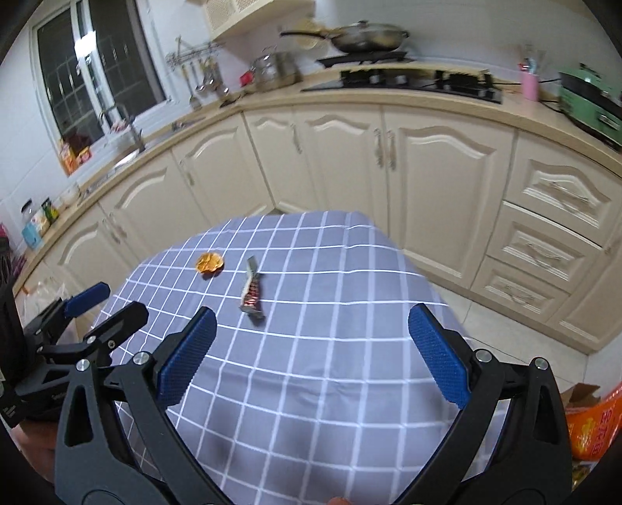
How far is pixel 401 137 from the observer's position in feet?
2.139

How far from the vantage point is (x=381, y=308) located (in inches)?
8.39

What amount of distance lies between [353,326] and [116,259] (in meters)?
1.182

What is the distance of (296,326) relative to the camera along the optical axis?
221 mm

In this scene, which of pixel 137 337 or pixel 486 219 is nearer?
pixel 137 337

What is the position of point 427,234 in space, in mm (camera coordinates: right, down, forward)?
(429, -21, 830)

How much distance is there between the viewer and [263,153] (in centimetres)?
122.6

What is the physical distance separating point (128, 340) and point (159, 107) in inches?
64.75

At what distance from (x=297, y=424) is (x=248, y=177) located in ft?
4.303

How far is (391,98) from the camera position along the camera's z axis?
1.911 feet

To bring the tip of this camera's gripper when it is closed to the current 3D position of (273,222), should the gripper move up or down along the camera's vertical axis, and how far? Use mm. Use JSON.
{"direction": "up", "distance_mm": 62}

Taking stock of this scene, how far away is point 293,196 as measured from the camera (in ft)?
4.326

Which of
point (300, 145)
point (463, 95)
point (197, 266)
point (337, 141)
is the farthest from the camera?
point (300, 145)

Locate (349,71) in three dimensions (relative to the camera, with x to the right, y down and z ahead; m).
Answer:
(0.154, -0.702, 0.814)

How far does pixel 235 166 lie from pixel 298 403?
4.091 feet

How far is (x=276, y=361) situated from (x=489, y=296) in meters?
0.933

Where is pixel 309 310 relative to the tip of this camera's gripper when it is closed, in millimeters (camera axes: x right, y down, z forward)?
(-4, 34, 102)

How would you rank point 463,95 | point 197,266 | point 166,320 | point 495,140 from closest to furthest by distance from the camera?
point 166,320 < point 197,266 < point 495,140 < point 463,95

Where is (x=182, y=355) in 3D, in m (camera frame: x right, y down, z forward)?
(-0.050, 0.045, 0.076)

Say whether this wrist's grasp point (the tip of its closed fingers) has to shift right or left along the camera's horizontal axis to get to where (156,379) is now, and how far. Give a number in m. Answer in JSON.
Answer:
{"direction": "left", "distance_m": 0.054}

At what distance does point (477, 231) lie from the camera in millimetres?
654

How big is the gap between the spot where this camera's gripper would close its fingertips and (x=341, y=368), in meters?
0.092

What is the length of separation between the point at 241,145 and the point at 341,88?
675 mm

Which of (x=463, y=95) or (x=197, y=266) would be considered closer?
(x=197, y=266)

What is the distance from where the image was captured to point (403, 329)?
0.628 ft

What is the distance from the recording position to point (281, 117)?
3.124 ft

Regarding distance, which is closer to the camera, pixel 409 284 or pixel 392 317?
pixel 392 317
